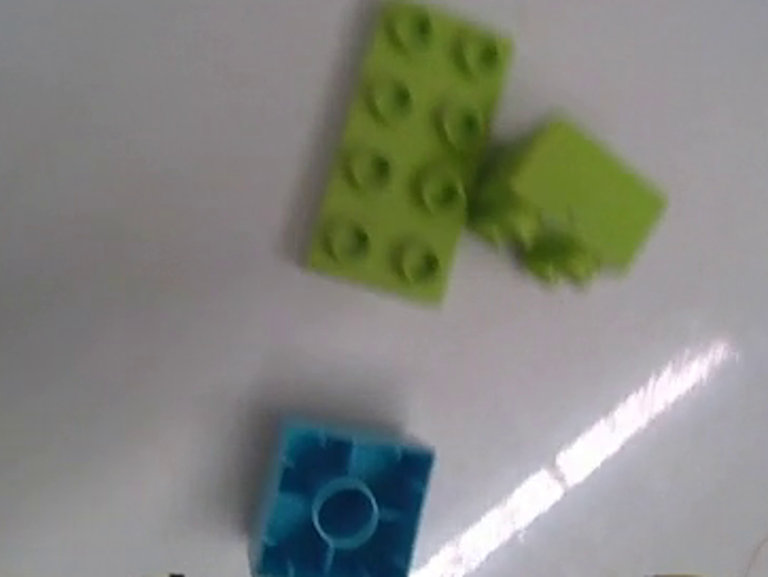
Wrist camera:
Q1. How far should the jaws open to grab the lime green brick at 431,77?
A. 0.019 m
B. 0.030 m
A1. B

Q2. Could you estimate how far the blue brick at 342,505 is from the camera?
A. 0.171 m
B. 0.260 m
C. 0.395 m
A2. A

Q3. What's the overall length of the lime green brick at 431,77?
A. 0.063 m
B. 0.041 m
A3. A

Q4. How distant is the lime green brick at 431,77 from the blue brick at 342,505?
A. 0.014 m
B. 0.050 m
C. 0.026 m
D. 0.094 m
A4. D

